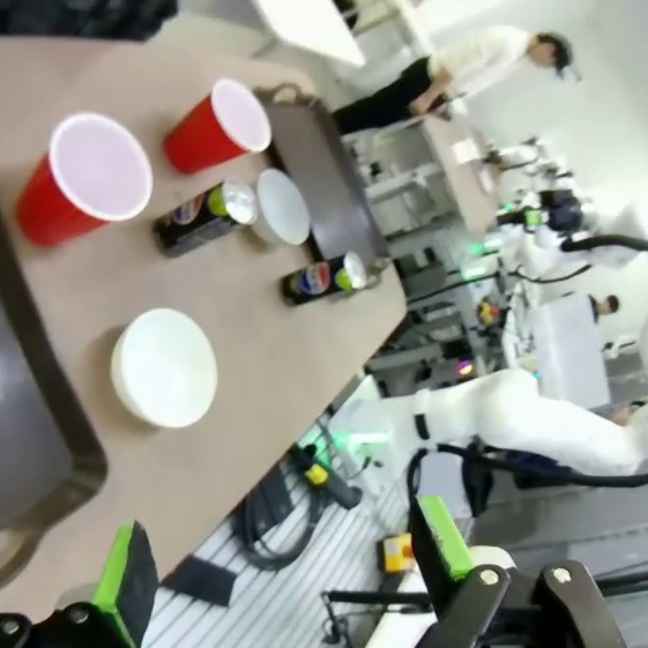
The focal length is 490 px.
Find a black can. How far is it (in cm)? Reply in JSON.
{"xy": [224, 208], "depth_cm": 46.6}
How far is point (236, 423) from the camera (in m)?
0.574
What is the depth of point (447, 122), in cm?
222.8
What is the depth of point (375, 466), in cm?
101.1
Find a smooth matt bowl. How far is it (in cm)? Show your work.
Position in the image: (165, 363)
Endpoints: (164, 309), (164, 427)
Apparent span = 427 - 309 = 118 px
Real span ≈ 11.1 cm
Depth = focal length * real span / apparent span = 490 * 11.1 / 118 = 46.1 cm
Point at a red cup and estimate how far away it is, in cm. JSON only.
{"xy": [227, 127], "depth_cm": 51.4}
